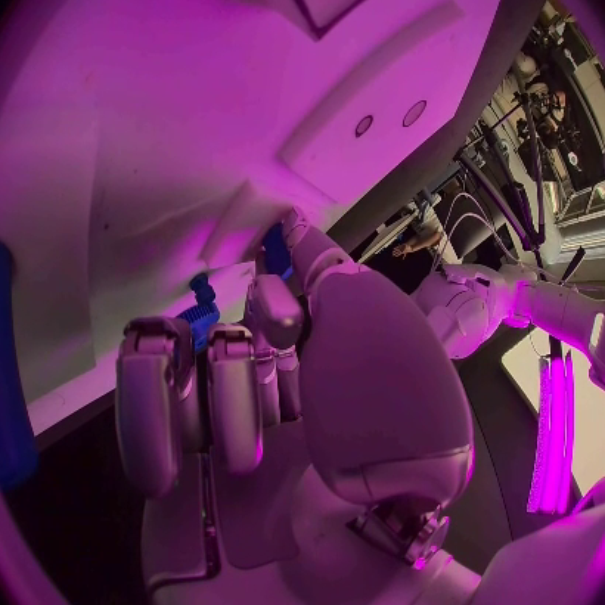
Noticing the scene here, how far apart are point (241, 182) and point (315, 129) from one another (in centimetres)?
3.9

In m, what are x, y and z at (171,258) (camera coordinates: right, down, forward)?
(-0.070, -0.019, 0.093)

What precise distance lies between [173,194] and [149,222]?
1.4 centimetres

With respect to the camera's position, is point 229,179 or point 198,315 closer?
point 229,179

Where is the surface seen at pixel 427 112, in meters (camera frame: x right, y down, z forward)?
(0.093, -0.116, 0.106)

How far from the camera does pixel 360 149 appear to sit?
10.9cm

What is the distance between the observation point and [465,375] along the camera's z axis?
1798 millimetres

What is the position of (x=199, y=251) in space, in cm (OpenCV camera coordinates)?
(-6.0, -2.4, 10.7)

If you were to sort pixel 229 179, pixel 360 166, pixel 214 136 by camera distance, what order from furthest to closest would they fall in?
pixel 360 166 → pixel 229 179 → pixel 214 136

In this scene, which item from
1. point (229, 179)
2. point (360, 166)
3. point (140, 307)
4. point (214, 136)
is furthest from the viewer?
point (360, 166)

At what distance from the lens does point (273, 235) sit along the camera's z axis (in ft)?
0.415

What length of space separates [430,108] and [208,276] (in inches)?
7.69

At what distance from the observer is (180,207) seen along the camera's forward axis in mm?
72

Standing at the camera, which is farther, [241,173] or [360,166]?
[360,166]

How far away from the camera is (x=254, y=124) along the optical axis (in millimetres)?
64

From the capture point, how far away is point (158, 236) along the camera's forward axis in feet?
0.244

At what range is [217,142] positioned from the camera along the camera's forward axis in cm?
6.0

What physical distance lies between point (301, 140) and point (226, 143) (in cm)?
3.5

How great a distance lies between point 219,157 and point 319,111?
4.6 cm

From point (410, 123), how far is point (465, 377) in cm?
260.8

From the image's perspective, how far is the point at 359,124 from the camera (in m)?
0.086

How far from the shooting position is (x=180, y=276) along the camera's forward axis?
112mm

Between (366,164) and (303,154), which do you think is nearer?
(303,154)
